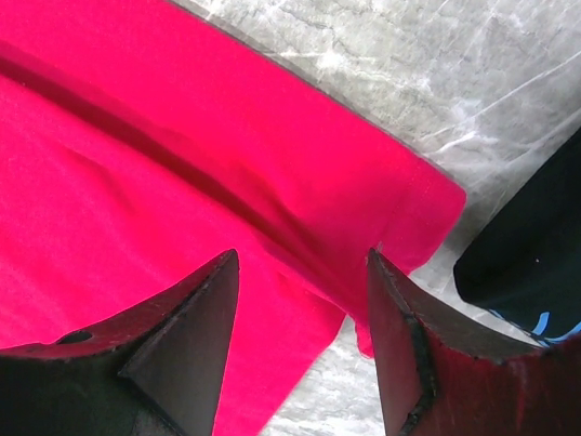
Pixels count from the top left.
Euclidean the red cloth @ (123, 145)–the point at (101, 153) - 0.012 m
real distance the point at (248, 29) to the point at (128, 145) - 0.069 m
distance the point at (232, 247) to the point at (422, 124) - 0.099 m
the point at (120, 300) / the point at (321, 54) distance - 0.161 m
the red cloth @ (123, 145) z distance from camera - 0.179 m
